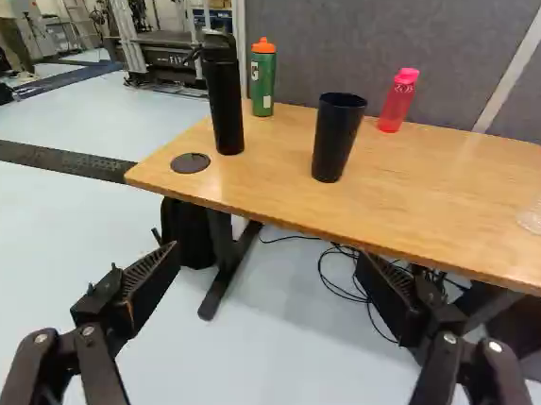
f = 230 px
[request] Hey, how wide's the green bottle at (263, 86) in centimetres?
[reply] I'd put it at 7.5 centimetres.
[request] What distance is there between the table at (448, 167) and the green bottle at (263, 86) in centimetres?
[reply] 54.8 centimetres or so.
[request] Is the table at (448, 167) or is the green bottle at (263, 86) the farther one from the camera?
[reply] The green bottle, it's more distant.
